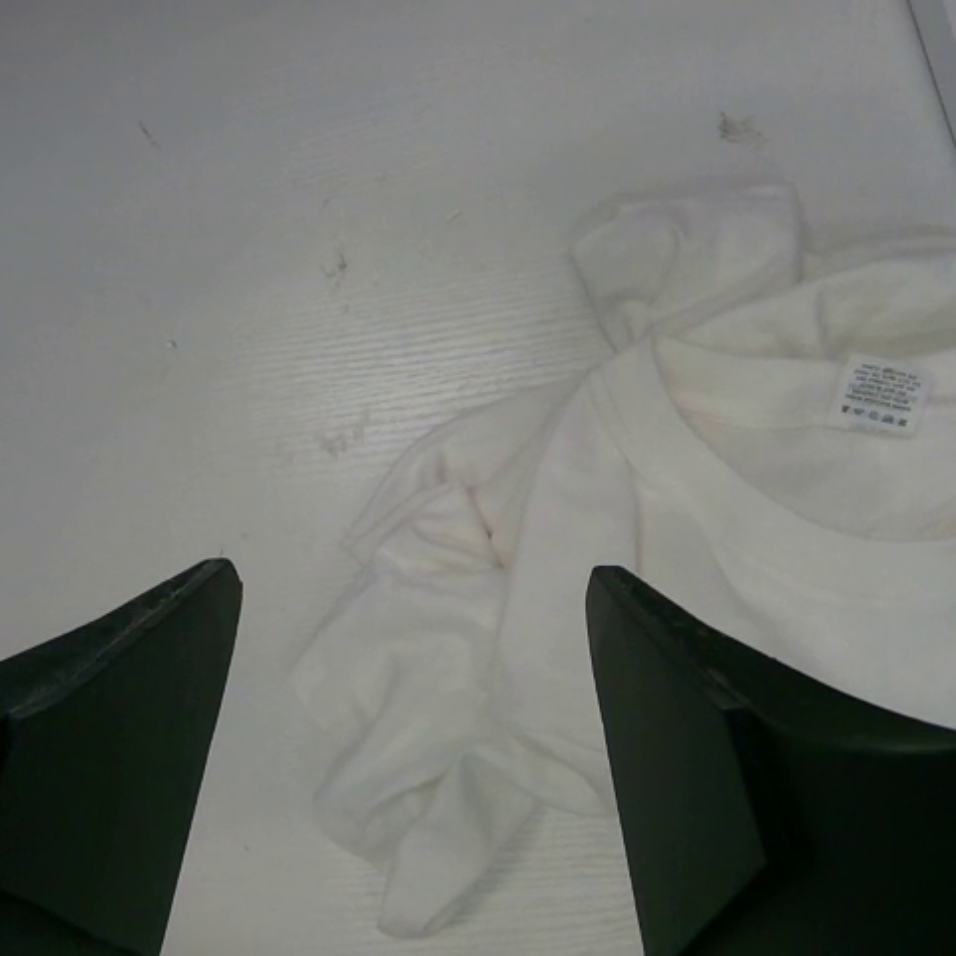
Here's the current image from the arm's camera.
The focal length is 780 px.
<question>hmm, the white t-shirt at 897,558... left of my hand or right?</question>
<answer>right</answer>
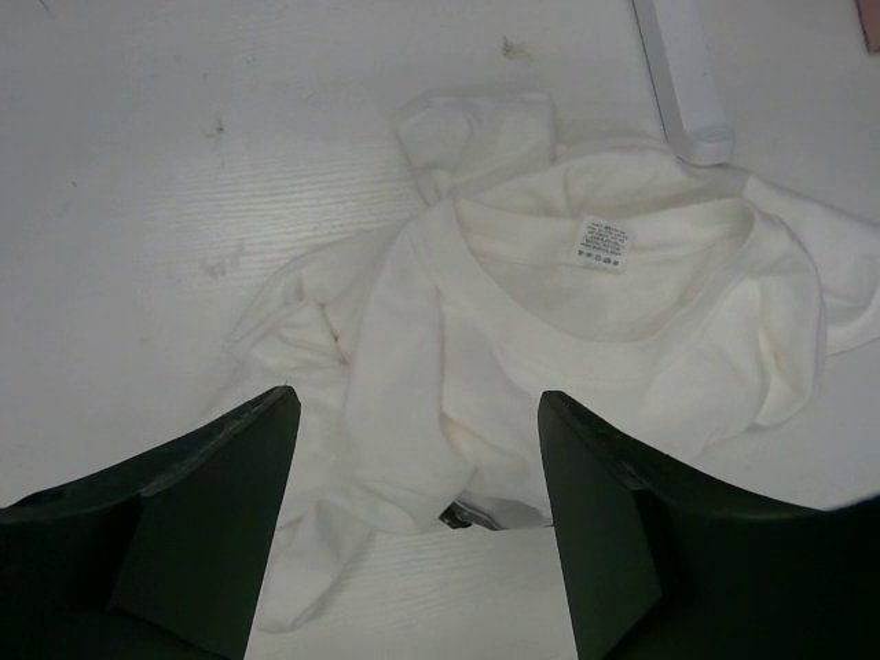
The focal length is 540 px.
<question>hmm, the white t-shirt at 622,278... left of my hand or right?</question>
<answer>right</answer>
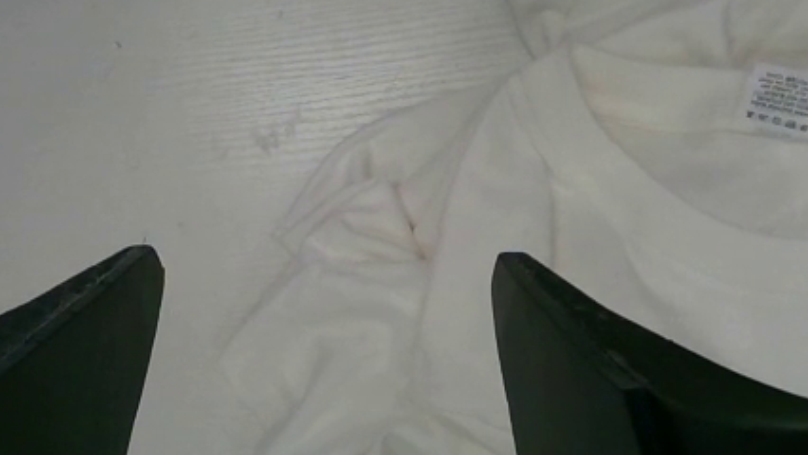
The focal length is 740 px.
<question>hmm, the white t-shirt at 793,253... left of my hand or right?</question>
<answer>right</answer>
